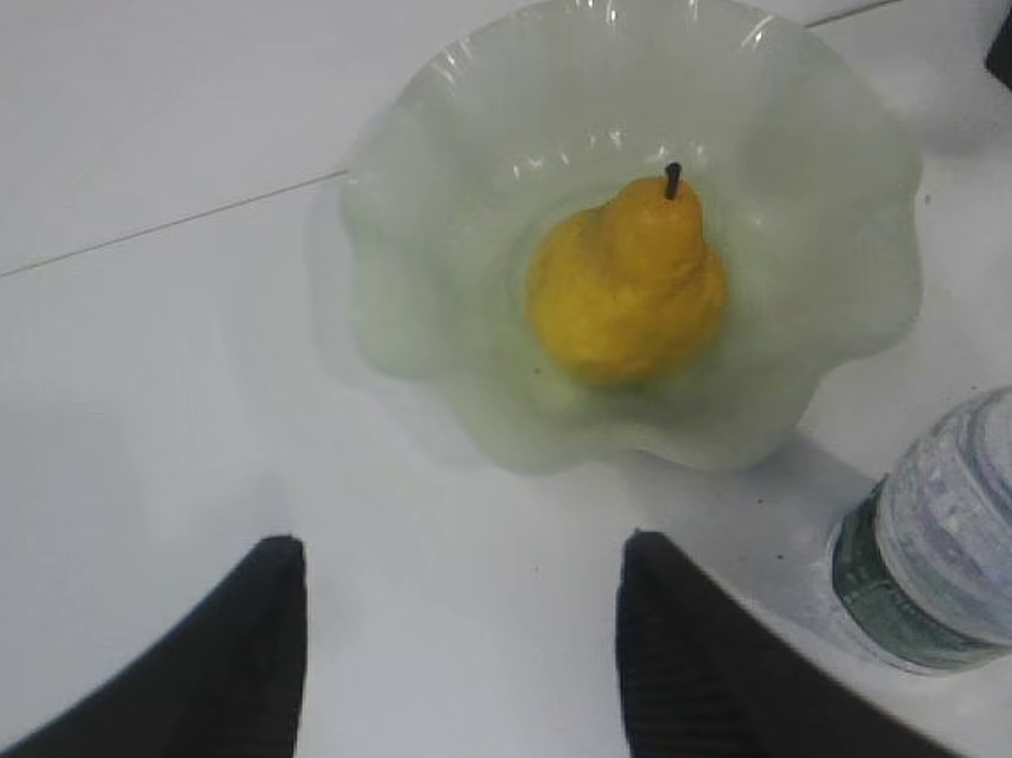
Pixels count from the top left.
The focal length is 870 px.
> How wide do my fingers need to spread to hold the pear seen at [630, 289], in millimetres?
~74 millimetres.
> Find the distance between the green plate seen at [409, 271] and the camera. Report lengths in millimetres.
~367 millimetres.
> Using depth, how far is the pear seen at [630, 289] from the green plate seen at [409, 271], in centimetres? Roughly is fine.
~10 centimetres.
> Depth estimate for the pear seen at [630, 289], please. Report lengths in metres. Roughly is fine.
~0.31 metres.
